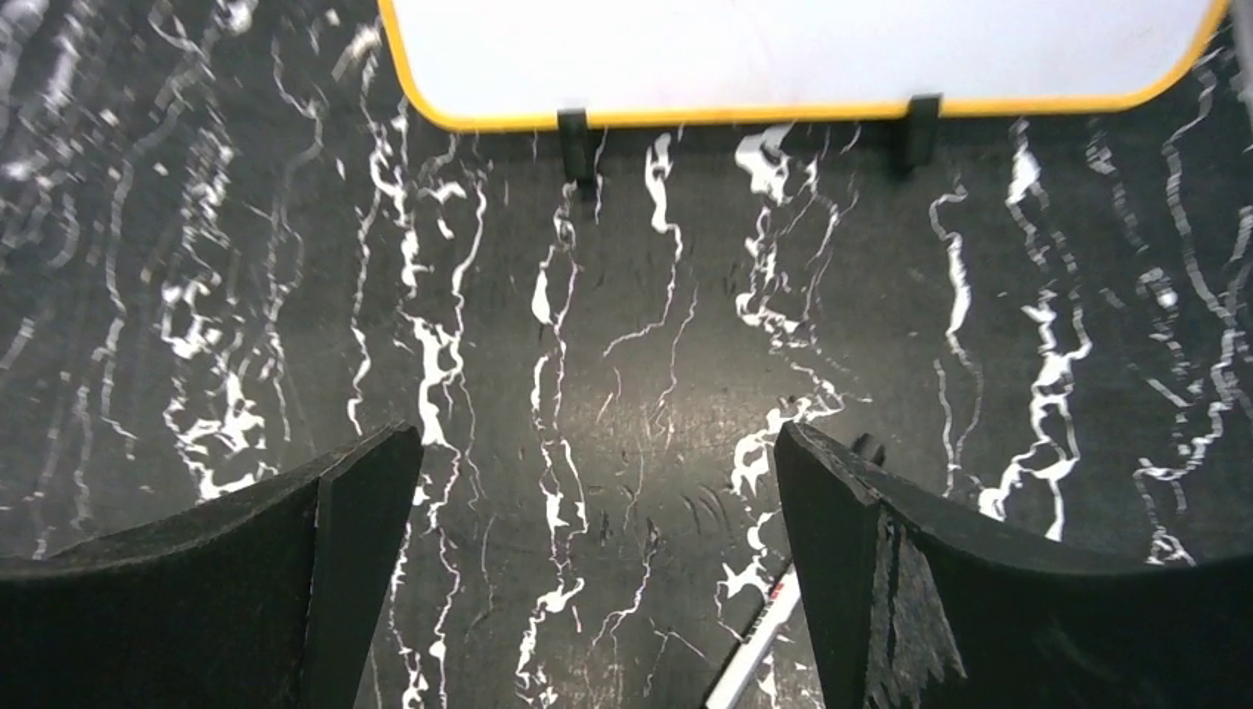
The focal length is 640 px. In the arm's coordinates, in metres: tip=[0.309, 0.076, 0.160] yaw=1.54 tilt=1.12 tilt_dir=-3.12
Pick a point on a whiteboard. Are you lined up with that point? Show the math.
Whiteboard: at (655, 62)
Going straight down, the gripper lands at: (639, 478)
Error right in the image ≈ 0.013 m
Error up in the image ≈ 0.174 m
Image right, in the arm's axes = (cos(yaw), sin(yaw)) = (cos(1.54), sin(1.54)) = (0.031, 1.000)
Image up, in the arm's axes = (-sin(yaw), cos(yaw)) = (-1.000, 0.031)
Move = error right × image right + error up × image up = 0.013 × (0.031, 1.000) + 0.174 × (-1.000, 0.031) = (-0.174, 0.018) m
New position = tip + move = (0.309, 0.076) + (-0.174, 0.018) = (0.135, 0.094) m
Length of the move = √((-0.174)² + 0.018²) = 0.175 m
Lined up (within 0.02 m)? 0.175 ≥ 0.02, so no
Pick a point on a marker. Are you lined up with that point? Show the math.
Marker: at (767, 634)
Going straight down, the gripper lands at: (639, 478)
Error right in the image ≈ 0.053 m
Error up in the image ≈ -0.065 m
Image right, in the arm's axes = (cos(yaw), sin(yaw)) = (cos(1.54), sin(1.54)) = (0.031, 1.000)
Image up, in the arm's axes = (-sin(yaw), cos(yaw)) = (-1.000, 0.031)
Move = error right × image right + error up × image up = 0.053 × (0.031, 1.000) + (-0.065) × (-1.000, 0.031) = (0.067, 0.051) m
New position = tip + move = (0.309, 0.076) + (0.067, 0.051) = (0.376, 0.127) m
Length of the move = √(0.067² + 0.051²) = 0.084 m
Lined up (within 0.02 m)? 0.084 ≥ 0.02, so no
